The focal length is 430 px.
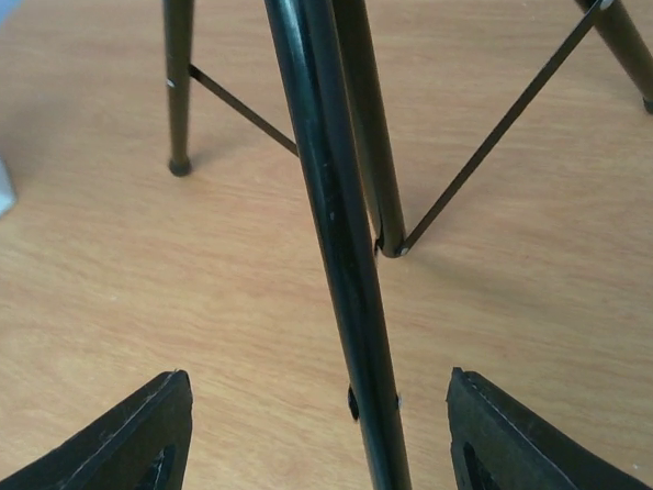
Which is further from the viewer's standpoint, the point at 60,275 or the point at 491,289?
the point at 60,275

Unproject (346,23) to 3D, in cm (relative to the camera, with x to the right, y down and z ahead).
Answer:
(0.6, -7.3, 14.1)

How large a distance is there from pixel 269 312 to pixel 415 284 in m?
0.100

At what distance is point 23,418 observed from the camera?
30.4cm

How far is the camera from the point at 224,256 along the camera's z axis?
12.87 inches

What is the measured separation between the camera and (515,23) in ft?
1.197

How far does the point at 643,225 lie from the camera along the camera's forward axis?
26.3cm

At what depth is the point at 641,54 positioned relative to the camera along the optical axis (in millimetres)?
224

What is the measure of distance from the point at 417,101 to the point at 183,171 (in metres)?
0.206

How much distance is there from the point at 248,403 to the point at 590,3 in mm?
273

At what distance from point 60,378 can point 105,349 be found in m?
0.039

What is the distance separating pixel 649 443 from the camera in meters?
0.215

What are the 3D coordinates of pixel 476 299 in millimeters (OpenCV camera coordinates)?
(92, 33, 267)

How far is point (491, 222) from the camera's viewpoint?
28.8cm

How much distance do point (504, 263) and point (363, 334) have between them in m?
0.189

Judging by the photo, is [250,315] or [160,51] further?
[160,51]

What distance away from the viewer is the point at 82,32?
53.9 cm

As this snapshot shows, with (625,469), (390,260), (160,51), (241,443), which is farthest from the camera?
(160,51)

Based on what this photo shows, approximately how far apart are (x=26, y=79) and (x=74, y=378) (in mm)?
414

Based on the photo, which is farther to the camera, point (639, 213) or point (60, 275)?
point (60, 275)

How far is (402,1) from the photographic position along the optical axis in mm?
414

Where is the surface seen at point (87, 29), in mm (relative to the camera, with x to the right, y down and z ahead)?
(-308, -278, 541)

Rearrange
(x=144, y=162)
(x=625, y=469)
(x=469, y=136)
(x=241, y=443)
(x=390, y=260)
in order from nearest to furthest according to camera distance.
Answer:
(x=625, y=469)
(x=241, y=443)
(x=390, y=260)
(x=469, y=136)
(x=144, y=162)
